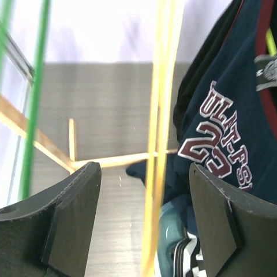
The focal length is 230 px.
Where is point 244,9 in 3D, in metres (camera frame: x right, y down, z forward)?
(0.151, -0.184, 0.314)

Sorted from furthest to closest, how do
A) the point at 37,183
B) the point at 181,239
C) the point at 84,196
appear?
the point at 37,183, the point at 181,239, the point at 84,196

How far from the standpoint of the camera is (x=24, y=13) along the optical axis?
1.845 feet

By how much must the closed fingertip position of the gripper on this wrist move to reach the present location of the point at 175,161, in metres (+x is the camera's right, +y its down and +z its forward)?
(0.079, 0.032, 0.354)

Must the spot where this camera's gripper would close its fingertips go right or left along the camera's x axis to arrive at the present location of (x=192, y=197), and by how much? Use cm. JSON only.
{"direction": "right", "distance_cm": 3.0}

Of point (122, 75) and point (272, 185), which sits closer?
point (272, 185)

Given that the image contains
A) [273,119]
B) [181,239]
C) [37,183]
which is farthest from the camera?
[37,183]

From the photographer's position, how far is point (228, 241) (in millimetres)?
79

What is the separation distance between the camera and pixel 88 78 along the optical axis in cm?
70.4

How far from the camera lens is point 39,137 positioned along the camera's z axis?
382 mm

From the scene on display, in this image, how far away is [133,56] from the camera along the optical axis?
2.306 feet

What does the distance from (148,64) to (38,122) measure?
37.4cm

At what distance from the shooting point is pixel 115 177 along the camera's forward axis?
0.595 meters

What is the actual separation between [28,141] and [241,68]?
27.4 cm

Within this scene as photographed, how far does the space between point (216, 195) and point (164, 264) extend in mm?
468

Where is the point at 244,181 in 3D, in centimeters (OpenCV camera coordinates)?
(15.0, 6.1, 31.3)

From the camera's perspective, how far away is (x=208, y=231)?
105 millimetres

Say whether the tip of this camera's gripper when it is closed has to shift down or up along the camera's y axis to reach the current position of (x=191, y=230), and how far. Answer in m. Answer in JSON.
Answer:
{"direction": "down", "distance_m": 0.161}

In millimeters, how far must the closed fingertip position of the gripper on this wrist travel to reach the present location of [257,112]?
195

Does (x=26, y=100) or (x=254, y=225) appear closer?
(x=254, y=225)

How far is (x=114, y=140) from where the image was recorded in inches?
24.91

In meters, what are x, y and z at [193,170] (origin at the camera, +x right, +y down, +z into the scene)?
(0.034, 0.020, 0.138)

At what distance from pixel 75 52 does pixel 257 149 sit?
59.7cm

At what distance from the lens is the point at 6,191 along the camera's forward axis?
1.951 feet

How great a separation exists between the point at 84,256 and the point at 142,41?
2.078 ft

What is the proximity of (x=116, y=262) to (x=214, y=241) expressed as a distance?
0.502 metres
